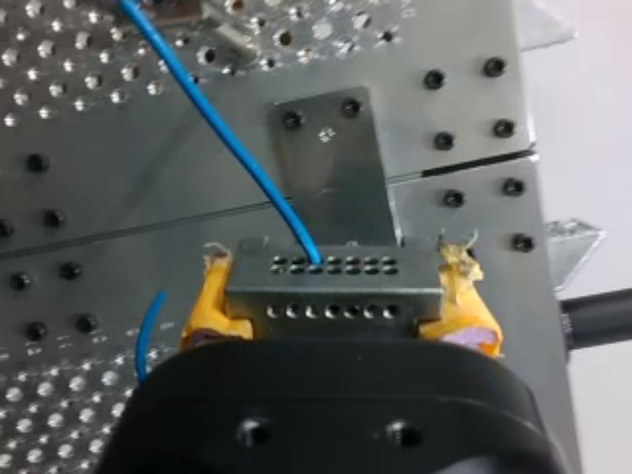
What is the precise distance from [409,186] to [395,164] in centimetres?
1.4

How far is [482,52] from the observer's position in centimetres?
31.1

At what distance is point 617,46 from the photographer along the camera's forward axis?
0.326 m

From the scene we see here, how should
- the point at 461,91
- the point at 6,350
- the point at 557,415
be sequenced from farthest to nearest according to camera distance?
the point at 6,350 → the point at 557,415 → the point at 461,91

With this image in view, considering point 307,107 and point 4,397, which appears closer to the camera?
point 307,107

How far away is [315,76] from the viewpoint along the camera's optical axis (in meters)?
0.320

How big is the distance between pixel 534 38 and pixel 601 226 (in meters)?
0.117

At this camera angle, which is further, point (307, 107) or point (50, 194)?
point (50, 194)

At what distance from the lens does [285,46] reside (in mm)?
320

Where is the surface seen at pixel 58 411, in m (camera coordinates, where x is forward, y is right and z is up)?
(0.367, -0.157, -0.107)

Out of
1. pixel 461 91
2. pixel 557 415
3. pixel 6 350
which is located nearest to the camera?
pixel 461 91

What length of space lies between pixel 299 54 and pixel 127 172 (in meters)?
0.116

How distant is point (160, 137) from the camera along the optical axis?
333 millimetres

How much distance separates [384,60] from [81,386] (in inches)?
10.22

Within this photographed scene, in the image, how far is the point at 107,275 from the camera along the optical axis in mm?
349

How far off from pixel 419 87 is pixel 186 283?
0.170 m

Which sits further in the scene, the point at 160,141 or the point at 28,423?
the point at 28,423

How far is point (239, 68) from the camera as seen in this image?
0.323m

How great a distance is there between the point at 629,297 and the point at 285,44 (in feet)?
0.827

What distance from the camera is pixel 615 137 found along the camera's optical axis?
0.341 metres

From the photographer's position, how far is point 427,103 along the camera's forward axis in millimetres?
318

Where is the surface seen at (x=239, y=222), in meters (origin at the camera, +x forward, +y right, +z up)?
(0.336, -0.043, 0.008)

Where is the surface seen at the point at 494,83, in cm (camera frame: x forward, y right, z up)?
(31.3, 9.4, 8.1)
